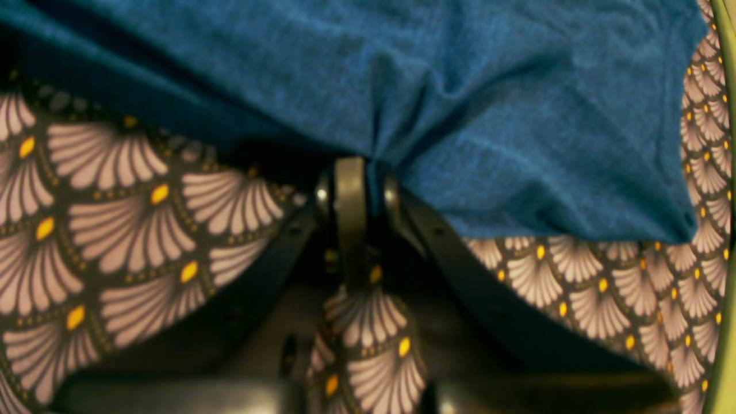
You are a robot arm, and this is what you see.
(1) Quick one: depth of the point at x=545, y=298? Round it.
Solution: I'd say 14 cm.
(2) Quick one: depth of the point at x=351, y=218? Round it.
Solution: I'd say 10 cm.
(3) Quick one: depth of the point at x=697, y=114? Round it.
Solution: I'd say 20 cm.
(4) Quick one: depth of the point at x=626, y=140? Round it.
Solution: I'd say 15 cm.
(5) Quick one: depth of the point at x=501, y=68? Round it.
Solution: I'd say 13 cm.
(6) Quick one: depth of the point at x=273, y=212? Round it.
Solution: I'd say 11 cm.
